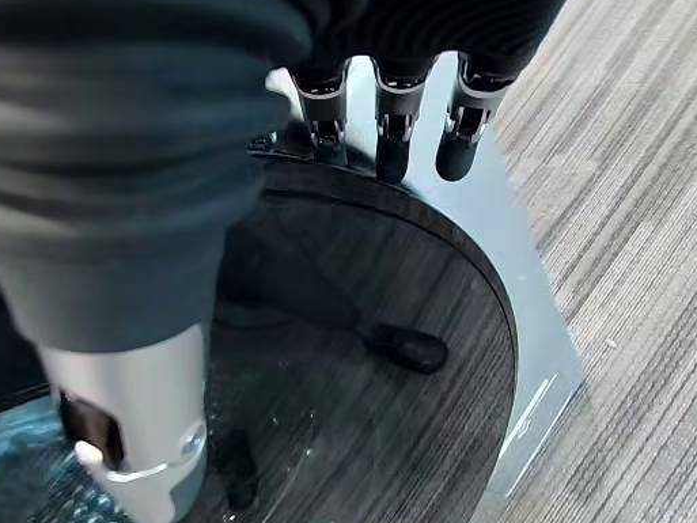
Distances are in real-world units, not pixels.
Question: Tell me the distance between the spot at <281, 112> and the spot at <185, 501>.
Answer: It's about 3.2 inches.

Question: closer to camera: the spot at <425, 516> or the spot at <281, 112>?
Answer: Pretty sure it's the spot at <281, 112>.

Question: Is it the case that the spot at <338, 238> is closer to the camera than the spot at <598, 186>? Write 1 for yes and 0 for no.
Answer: 1

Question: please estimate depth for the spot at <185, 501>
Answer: Looks like 3.5 inches.

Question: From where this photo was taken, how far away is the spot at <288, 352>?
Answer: 7.2 inches.

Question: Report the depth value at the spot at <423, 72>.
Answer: Depth: 5.1 inches.

